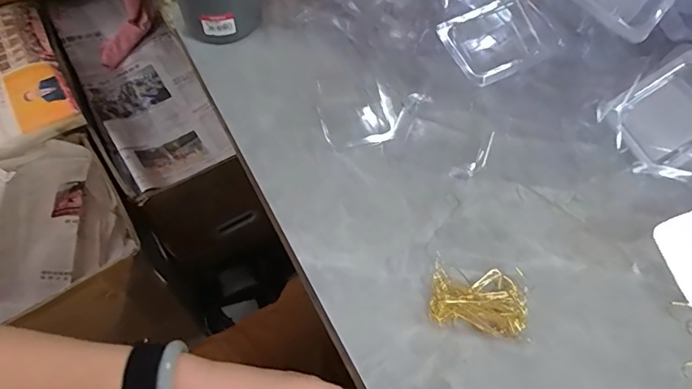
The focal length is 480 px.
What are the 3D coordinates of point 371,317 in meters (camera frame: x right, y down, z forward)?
(0.019, 0.095, 0.370)

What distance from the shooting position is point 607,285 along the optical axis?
38.6 centimetres

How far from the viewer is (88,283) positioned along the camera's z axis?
0.726 m

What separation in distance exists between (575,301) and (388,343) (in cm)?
15.4

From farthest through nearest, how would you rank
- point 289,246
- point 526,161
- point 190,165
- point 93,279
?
point 190,165, point 93,279, point 526,161, point 289,246

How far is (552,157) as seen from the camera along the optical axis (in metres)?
0.452

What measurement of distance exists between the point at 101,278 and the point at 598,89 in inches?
28.22

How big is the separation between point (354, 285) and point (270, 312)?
0.208 m

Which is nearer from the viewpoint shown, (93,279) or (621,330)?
(621,330)

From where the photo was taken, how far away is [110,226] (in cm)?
104.7

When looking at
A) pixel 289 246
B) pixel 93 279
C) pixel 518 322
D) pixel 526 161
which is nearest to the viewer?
pixel 518 322

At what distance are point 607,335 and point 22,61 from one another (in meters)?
1.010

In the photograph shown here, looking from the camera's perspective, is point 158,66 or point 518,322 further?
point 158,66

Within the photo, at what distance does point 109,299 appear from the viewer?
76.7 cm

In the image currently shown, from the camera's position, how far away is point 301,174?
1.432ft

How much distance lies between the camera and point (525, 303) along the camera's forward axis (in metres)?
0.366

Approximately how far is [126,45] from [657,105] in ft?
3.167

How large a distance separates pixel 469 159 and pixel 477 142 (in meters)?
0.023

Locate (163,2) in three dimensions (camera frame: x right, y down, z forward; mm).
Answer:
(-213, -223, 557)

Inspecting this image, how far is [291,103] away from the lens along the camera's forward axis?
482 mm

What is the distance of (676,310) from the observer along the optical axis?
37.5cm

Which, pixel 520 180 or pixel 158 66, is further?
pixel 158 66

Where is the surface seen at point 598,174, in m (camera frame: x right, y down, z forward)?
(0.234, -0.019, 0.445)
